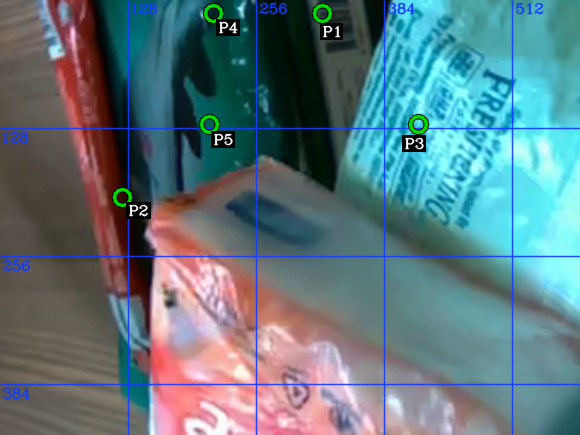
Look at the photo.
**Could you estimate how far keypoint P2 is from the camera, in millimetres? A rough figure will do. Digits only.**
286

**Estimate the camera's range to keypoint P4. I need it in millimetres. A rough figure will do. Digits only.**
206

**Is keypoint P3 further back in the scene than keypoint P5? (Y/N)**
N.

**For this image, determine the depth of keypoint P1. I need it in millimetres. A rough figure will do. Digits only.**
207

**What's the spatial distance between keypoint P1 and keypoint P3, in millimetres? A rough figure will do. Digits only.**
118

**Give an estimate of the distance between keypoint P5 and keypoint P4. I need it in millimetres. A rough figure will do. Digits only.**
30

